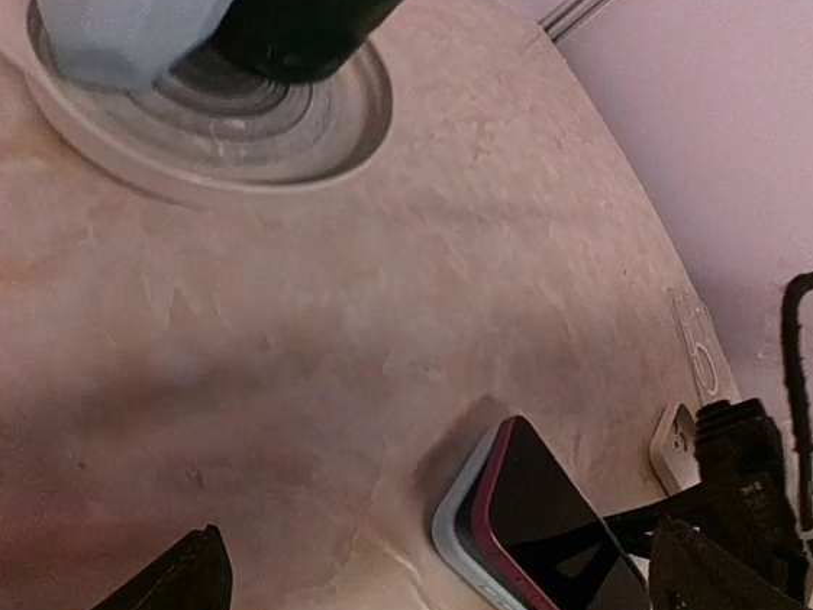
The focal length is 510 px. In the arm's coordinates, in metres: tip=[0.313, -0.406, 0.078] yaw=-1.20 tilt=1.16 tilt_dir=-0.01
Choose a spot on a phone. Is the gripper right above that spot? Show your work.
Phone: at (526, 523)
Where the gripper would land: (279, 568)
Error right in the image ≈ 0.085 m
Error up in the image ≈ 0.020 m
Image right, in the arm's axes = (cos(yaw), sin(yaw)) = (cos(-1.20), sin(-1.20)) = (0.362, -0.932)
Image up, in the arm's axes = (-sin(yaw), cos(yaw)) = (0.932, 0.362)
Move = error right · image right + error up · image up = 0.085 · (0.362, -0.932) + 0.020 · (0.932, 0.362) = (0.049, -0.072) m
Goal = tip + move = (0.313, -0.406) + (0.049, -0.072) = (0.362, -0.478) m
Length of the move = √(0.049² + (-0.072)²) = 0.087 m
Lined up (within 0.02 m)? 0.087 ≥ 0.02, so no
